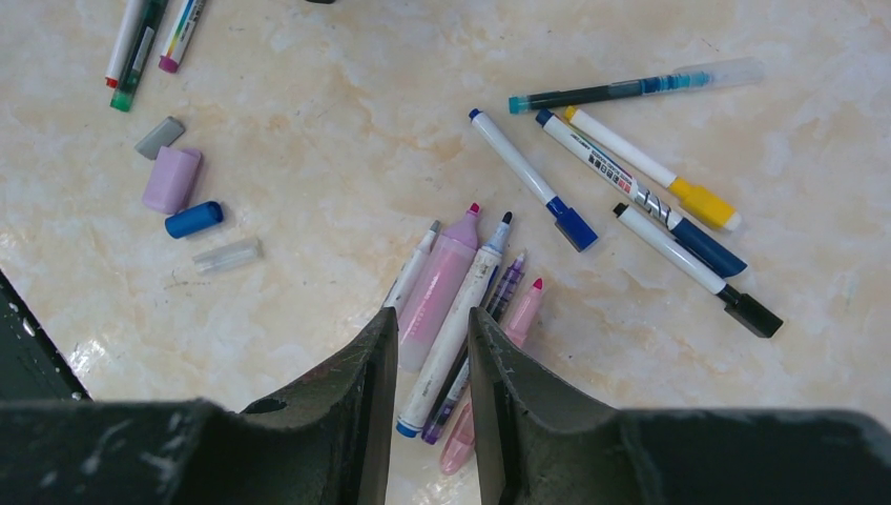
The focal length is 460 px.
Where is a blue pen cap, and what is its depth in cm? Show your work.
Position in the image: (202, 216)
Edge pixels: (167, 229), (220, 209)
Size in pixels = sqrt((220 - 167)^2 + (229 - 209)^2) = 57 px
Actual size: about 3.4 cm
Distance = focal length * actual size / size in pixels = 460 * 3.4 / 57 = 27.4 cm
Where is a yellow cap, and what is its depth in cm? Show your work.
Position in the image: (709, 209)
Edge pixels: (672, 184), (735, 226)
Size in pixels = sqrt((735 - 672)^2 + (226 - 184)^2) = 76 px
Actual size: about 4.0 cm
Distance = focal length * actual size / size in pixels = 460 * 4.0 / 76 = 24.2 cm
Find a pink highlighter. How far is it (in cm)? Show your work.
Position in the image: (447, 267)
Edge pixels: (420, 277), (455, 294)
Size in pixels = sqrt((455 - 420)^2 + (294 - 277)^2) = 39 px
Actual size: about 2.2 cm
Distance = focal length * actual size / size in pixels = 460 * 2.2 / 39 = 25.9 cm
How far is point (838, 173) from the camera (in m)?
0.251
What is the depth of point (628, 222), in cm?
25.5
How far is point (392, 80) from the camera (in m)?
0.286
